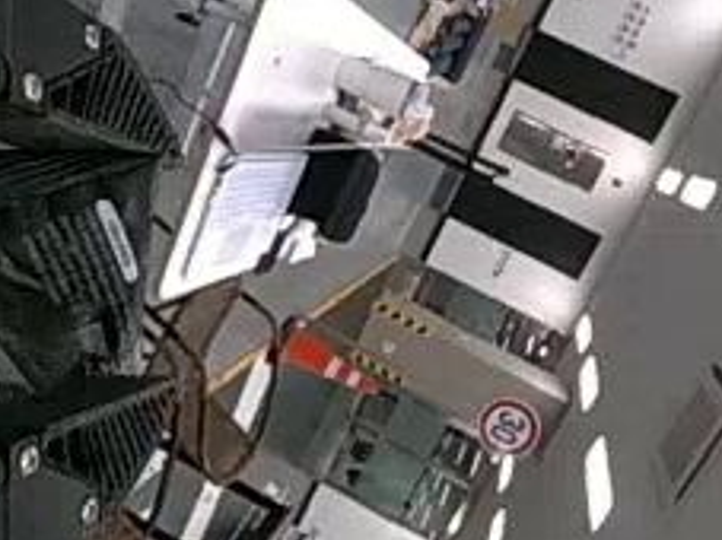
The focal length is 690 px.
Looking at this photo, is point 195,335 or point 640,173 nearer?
point 195,335

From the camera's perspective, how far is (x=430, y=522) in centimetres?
1030.8

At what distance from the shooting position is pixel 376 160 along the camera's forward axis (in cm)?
153.3

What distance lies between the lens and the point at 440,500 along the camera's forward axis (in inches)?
403.07

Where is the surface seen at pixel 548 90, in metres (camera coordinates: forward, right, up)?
(9.063, 2.516, 2.406)

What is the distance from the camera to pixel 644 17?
8676 millimetres

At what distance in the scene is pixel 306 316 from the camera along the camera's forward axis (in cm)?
581.6

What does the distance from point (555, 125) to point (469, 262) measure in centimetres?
218.3

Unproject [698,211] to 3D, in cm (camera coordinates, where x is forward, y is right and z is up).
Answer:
(648.1, 328.1, 57.3)

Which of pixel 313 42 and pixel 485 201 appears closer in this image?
pixel 313 42

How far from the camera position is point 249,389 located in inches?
199.24

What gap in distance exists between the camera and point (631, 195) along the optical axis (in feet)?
29.56

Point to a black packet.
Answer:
[49,252]

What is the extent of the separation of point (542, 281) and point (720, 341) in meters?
5.06

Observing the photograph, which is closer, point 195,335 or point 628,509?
point 195,335

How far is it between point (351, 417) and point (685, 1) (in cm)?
732.7

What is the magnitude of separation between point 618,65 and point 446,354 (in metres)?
4.43

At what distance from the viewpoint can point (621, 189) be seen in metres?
9.02
